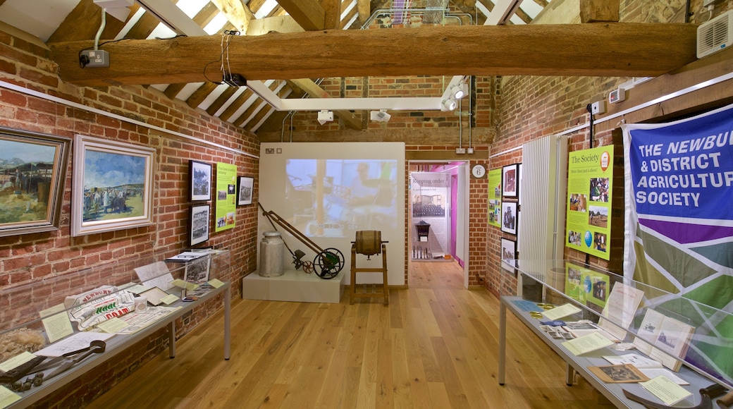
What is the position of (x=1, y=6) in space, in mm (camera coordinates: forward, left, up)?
(1804, 2101, 1139)

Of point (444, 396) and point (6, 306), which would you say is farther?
point (444, 396)

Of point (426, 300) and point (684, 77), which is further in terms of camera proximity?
point (426, 300)

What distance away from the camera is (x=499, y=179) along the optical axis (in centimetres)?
504

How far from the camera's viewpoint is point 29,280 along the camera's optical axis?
6.65 feet

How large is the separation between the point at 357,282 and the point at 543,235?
307 centimetres

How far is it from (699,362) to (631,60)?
5.95ft

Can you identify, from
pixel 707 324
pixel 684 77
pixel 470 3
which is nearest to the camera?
pixel 707 324

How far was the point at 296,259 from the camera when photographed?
5324 mm

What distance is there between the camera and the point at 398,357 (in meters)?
3.23

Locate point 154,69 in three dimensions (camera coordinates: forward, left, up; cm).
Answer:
(225, 152, 97)

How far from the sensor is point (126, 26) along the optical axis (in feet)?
8.13

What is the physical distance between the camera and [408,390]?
8.85ft

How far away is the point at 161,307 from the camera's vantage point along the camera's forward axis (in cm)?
247

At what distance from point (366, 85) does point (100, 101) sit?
4.02 meters

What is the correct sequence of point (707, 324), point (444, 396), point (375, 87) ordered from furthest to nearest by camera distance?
1. point (375, 87)
2. point (444, 396)
3. point (707, 324)

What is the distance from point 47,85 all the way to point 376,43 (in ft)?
7.40

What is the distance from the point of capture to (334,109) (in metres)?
4.35

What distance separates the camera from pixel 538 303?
2562 millimetres

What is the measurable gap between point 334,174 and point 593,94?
3.71 m

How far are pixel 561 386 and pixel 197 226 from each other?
4.10m

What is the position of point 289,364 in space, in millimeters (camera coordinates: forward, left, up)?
(3080, 759, -1577)

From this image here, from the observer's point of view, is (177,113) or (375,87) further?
(375,87)
